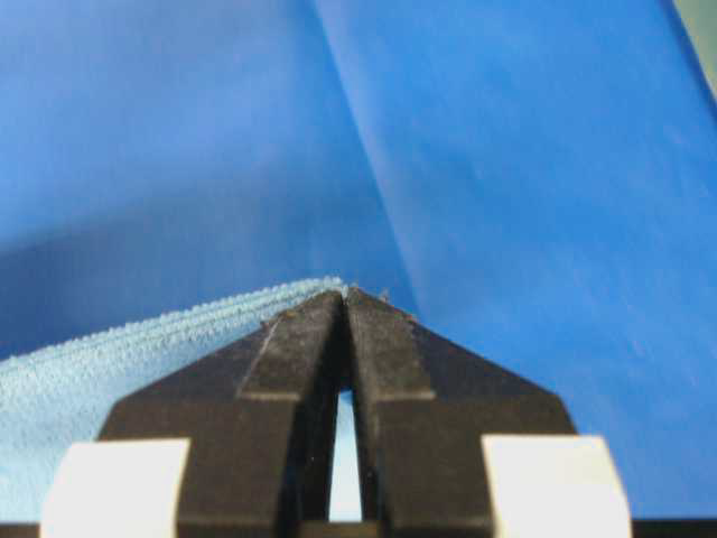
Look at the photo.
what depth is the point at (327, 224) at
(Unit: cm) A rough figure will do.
27 cm
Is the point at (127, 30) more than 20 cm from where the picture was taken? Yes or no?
yes
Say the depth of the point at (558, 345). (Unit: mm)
267 mm
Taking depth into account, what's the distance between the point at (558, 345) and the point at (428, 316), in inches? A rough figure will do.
2 in
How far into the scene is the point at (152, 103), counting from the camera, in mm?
279 mm
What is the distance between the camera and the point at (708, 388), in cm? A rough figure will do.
27 cm
